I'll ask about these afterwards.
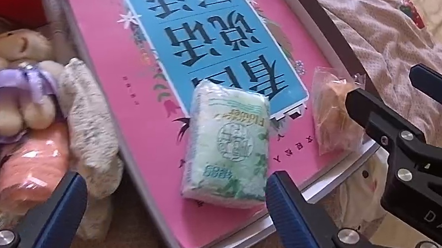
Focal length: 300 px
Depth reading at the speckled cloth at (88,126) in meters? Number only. 0.149
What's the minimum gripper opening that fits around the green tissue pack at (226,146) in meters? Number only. 0.053
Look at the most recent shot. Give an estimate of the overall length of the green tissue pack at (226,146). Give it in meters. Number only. 0.078
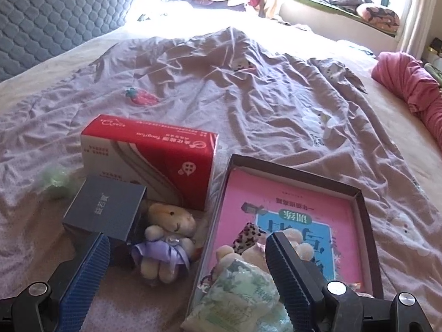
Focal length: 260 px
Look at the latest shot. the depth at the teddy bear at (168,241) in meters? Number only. 0.282
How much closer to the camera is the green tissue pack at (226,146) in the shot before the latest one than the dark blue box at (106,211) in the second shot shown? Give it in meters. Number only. 0.077
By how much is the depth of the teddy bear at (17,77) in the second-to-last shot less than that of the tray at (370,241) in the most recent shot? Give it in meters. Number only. 0.130
